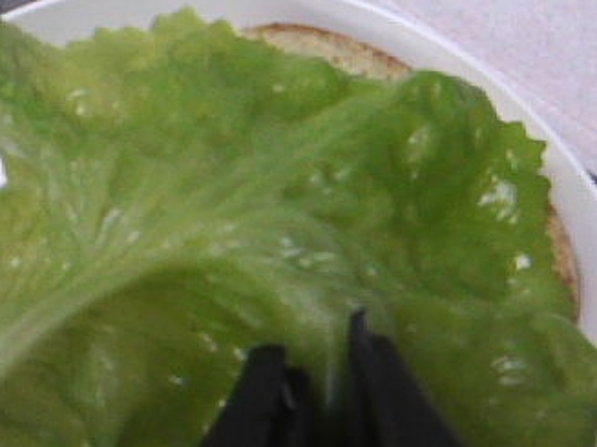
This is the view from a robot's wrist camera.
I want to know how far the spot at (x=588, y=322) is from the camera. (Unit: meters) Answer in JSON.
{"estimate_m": 0.185}
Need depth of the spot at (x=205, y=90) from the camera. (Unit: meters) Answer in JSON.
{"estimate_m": 0.147}
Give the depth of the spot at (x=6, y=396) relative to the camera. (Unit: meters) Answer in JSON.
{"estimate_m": 0.135}
